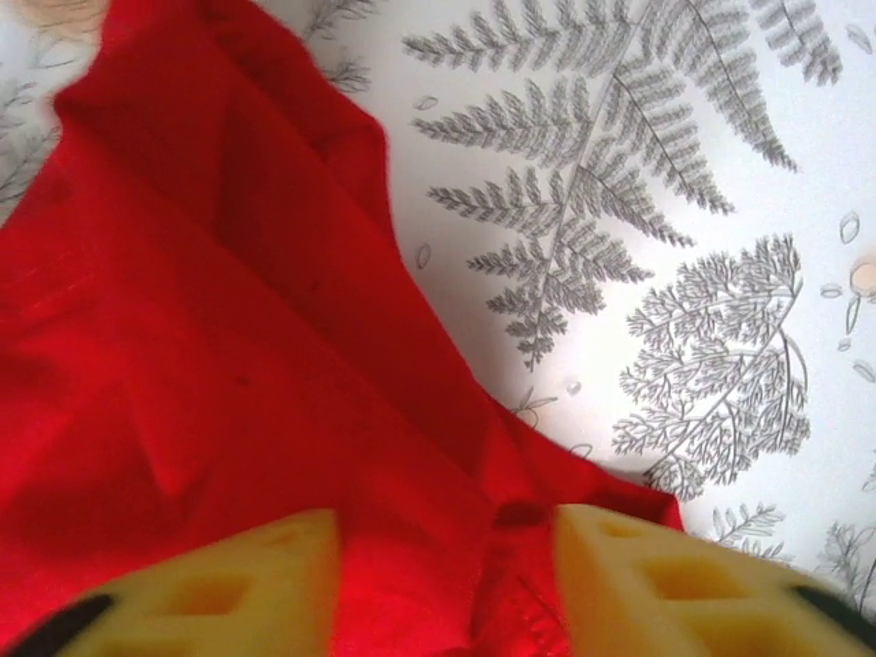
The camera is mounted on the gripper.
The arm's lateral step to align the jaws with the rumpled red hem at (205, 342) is 1.8 in left.
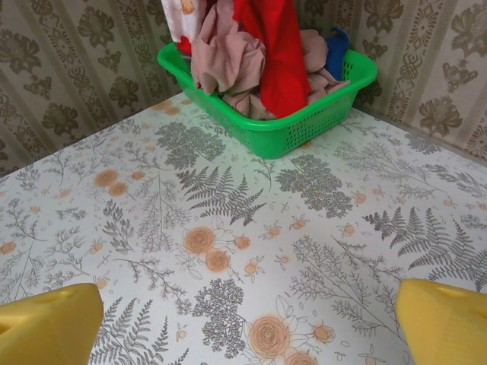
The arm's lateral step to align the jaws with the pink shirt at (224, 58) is 1.1 in left.
